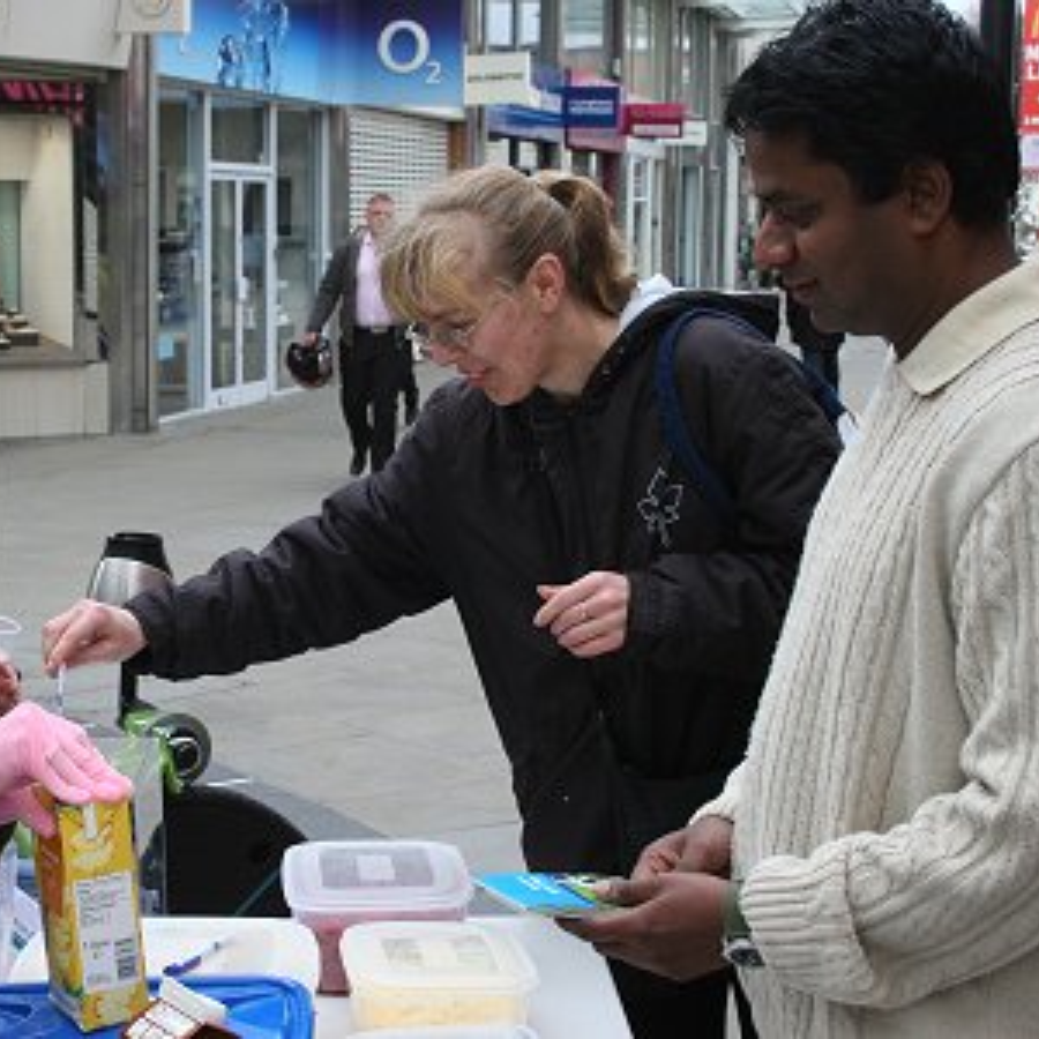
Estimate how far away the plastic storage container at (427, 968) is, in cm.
207.0
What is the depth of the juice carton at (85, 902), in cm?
187.7
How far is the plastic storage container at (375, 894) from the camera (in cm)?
238.1
